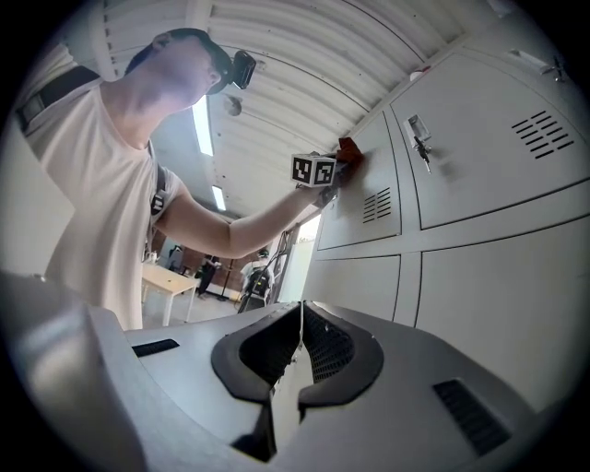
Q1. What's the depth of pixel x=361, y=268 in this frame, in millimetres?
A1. Somewhere near 229 mm.

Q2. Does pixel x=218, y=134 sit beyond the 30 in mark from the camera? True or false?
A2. true

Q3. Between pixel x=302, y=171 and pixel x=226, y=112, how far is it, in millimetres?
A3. Close to 1916 mm.

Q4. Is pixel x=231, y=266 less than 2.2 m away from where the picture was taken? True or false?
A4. false

